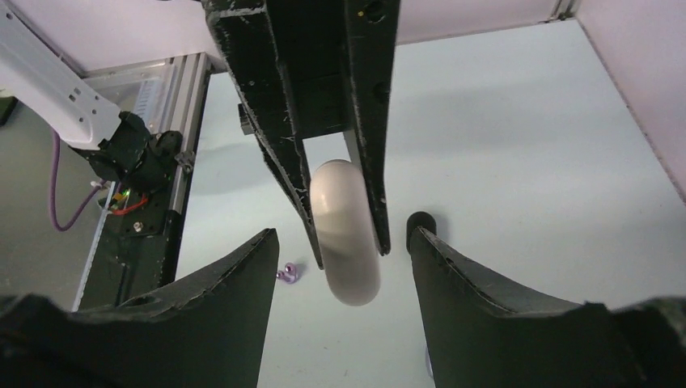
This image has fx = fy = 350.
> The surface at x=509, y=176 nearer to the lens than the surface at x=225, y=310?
No
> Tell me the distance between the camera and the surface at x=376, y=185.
Depth: 0.163 meters.
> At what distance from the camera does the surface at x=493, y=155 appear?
Approximately 0.528 meters.
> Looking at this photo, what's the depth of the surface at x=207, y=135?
About 0.626 meters.
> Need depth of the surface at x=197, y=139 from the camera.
0.636 meters or so.
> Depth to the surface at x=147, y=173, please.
Estimated at 0.538 meters.
